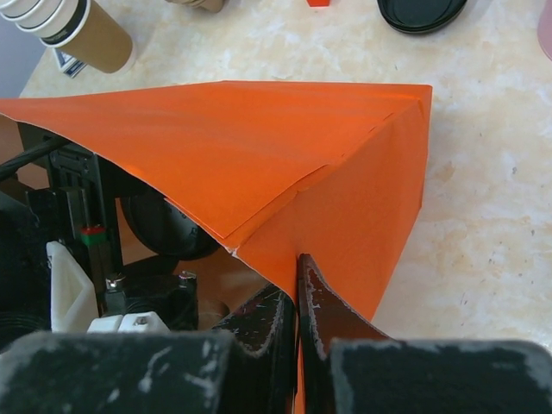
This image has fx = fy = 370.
Input: How far does the camera sit from the surface at (30,203)? Give it in mm. Use a full sentence.
Output: The surface at (30,203) sits 146 mm from the camera.
Input: What's the distance to the surface at (13,316) from the camera position? Give it in mm. Use a full sentence.
Output: The distance from the camera to the surface at (13,316) is 145 mm.
Input: When you look at this photo, can you tell me which of the two, the surface at (242,180) or the surface at (454,176), is positioned farther away from the camera that took it? Use a full sentence.
Output: Of the surface at (242,180) and the surface at (454,176), the more distant from the viewpoint is the surface at (454,176).
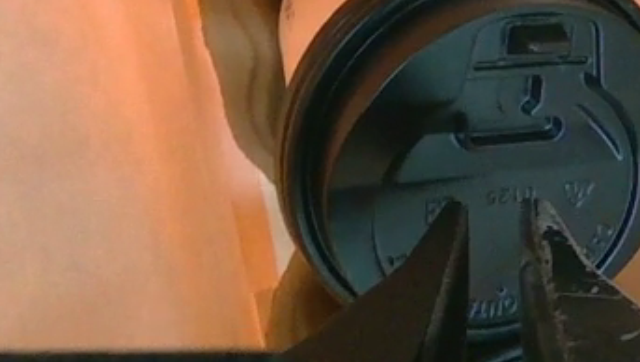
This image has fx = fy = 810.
Input: How far does the camera sit from the surface at (439,234)? Give it in mm. Use a full sentence.
Output: The surface at (439,234) sits 125 mm from the camera.
Input: What's the distance to the surface at (549,183) from the camera position? Give it in mm. Use a full sentence.
Output: The distance from the camera to the surface at (549,183) is 165 mm.
Input: When you look at this photo, can you tell me which of the two, the surface at (463,51) or the surface at (390,344), is positioned farther away from the camera that took it? Use a full sentence.
Output: Of the surface at (463,51) and the surface at (390,344), the more distant from the viewpoint is the surface at (463,51).
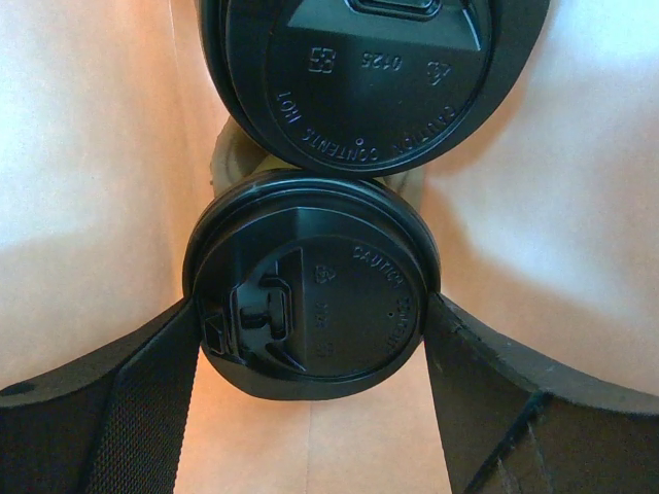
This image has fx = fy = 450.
Input: How far does the camera sit from the surface at (313,118)? Give it in mm. Use a full sentence.
Output: The surface at (313,118) sits 101 mm from the camera.
Input: What's the distance to the surface at (443,415) from the camera position? Give it in mm. Use a full sentence.
Output: The distance from the camera to the surface at (443,415) is 125 mm.
Input: When you look at this photo, can you tell me which of the two, the surface at (408,236) or the surface at (527,430), is positioned farther away from the camera that took it? Use a full sentence.
Output: Of the surface at (408,236) and the surface at (527,430), the more distant from the viewpoint is the surface at (408,236).
